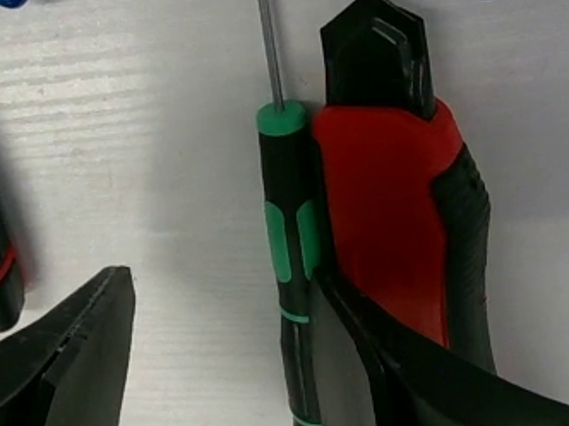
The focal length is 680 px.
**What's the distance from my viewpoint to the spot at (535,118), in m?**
Close to 0.137 metres.

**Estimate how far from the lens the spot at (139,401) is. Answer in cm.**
The depth is 19.1 centimetres.

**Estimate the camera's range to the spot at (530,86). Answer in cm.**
13.3 centimetres or so.

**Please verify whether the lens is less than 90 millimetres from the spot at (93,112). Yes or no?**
No

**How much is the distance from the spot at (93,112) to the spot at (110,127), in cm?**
Roughly 0.5 centimetres.

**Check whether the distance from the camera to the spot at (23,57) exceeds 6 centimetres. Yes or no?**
Yes

